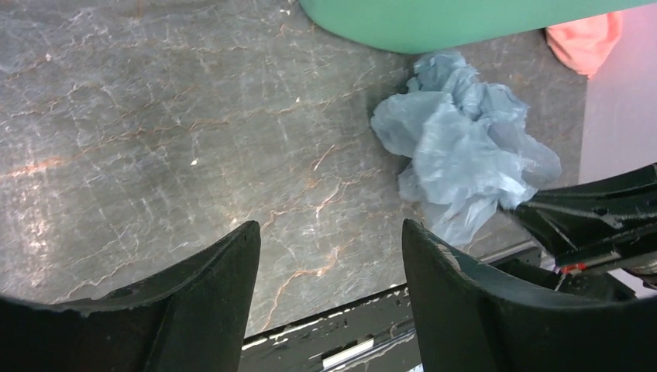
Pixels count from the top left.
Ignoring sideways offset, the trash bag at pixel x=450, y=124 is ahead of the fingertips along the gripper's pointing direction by 6.0 in.
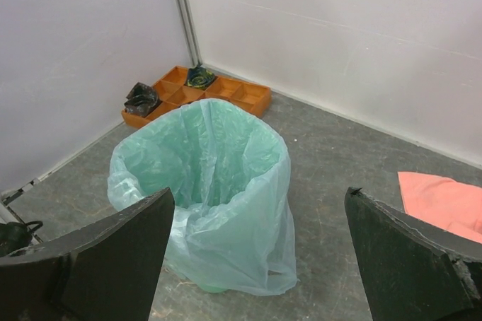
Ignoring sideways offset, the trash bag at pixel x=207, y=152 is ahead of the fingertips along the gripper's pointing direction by 10.5 in.
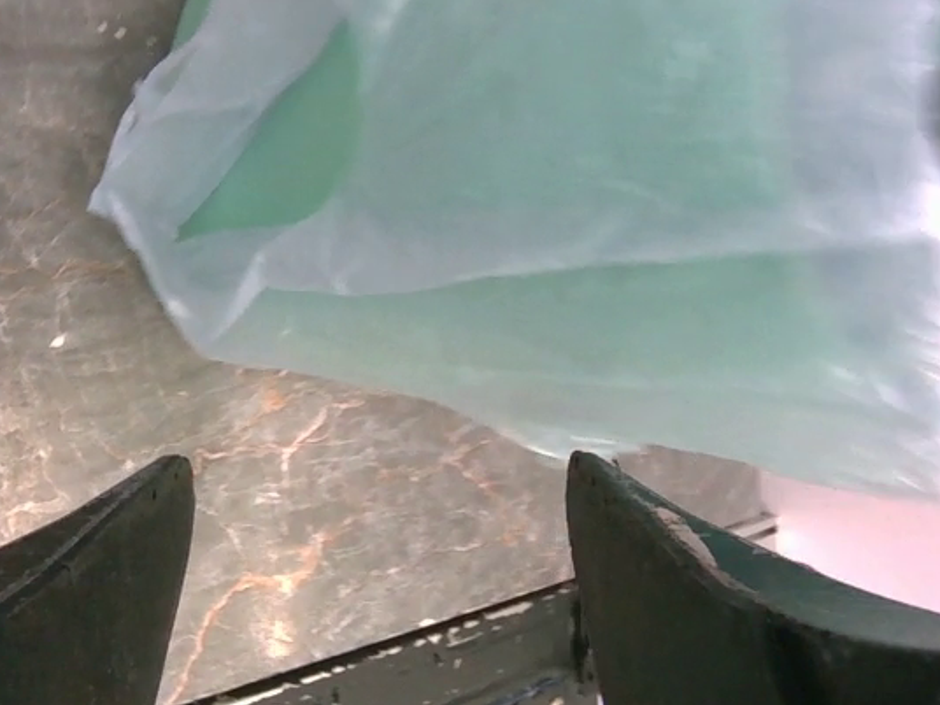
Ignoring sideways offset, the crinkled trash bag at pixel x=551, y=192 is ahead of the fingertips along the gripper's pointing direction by 1.6 in.
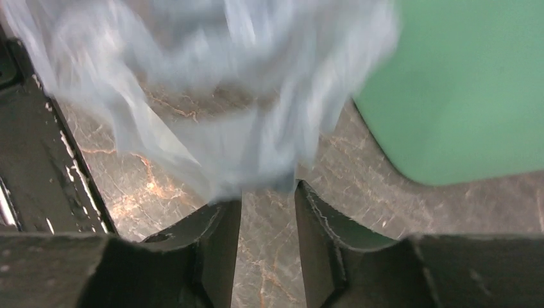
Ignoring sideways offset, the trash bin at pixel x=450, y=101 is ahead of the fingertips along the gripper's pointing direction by 2.7 in.
